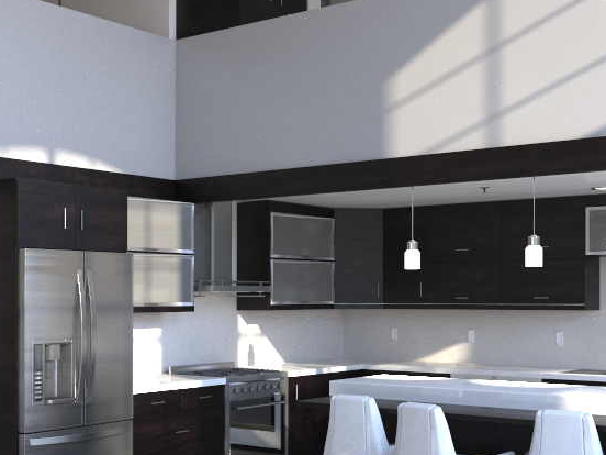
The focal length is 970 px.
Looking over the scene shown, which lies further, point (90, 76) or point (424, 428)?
point (90, 76)

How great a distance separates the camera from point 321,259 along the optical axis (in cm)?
862

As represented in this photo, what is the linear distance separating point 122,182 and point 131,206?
1.43ft

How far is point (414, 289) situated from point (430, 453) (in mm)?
3937

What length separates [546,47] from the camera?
5869 mm

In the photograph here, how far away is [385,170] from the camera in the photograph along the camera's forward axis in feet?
21.2

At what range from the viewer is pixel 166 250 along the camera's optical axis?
7093 millimetres

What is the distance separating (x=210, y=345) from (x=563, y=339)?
295 cm

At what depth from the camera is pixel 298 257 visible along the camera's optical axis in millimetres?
8340

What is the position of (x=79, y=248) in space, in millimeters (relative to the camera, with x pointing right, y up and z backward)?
(-1402, -136, -6121)

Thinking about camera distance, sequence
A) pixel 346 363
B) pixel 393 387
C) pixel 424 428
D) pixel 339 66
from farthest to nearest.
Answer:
1. pixel 346 363
2. pixel 339 66
3. pixel 393 387
4. pixel 424 428

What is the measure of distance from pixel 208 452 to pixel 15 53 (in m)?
3.04

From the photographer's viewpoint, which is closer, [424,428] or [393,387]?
[424,428]

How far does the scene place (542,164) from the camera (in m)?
5.80

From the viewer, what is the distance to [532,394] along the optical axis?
5.17 metres

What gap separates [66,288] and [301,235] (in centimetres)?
286

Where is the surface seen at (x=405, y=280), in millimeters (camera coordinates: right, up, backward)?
(917, -477, -8673)

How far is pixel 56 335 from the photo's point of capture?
5857mm

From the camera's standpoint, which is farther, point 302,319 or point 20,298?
point 302,319

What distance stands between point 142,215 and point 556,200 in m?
3.33

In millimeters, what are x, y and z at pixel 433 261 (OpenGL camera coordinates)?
(1140, -295, -8521)

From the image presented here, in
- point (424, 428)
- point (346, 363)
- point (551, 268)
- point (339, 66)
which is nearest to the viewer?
point (424, 428)

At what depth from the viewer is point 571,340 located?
26.4 feet
